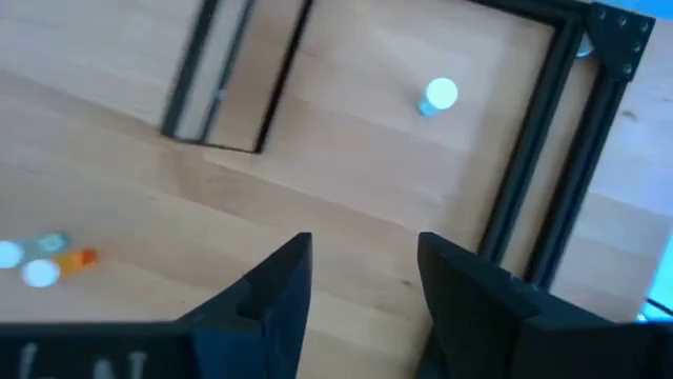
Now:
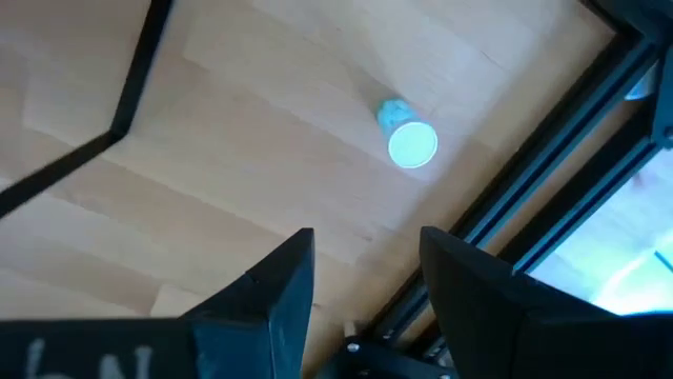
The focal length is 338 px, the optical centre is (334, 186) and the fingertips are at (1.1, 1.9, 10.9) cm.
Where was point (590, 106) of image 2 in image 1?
[556, 67]
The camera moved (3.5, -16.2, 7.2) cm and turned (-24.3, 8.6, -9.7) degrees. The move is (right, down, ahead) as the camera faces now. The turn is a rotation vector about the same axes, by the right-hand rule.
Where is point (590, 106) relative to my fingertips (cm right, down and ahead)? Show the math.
Match in image 1: (556, 67)
Lens distortion: small
Without the rotation = (556, 67) rotated by (24.3, -8.6, 9.7) degrees = (564, -64)
Shift in y = -64 - 106 = -170 px
Pixels from centre = -64 - 186 = -250 px
Depth = (focal length * move down - pixels from centre * move ahead) / shift = (338 * (-16.2) - (-250) * 7.2) / (-170) = (-5475.6 - (-1800)) / (-170) = -3675.6 / (-170) = 21.6 cm
Right of the camera ~ 16.6 cm
Down from the camera ~ -5.2 cm
Offset = (right, down, depth) - fingertips = (16.6, -5.2, 21.6) - (1.1, 1.9, 10.9) = (15.5, -7.1, 10.7) cm
Between the fingers? no
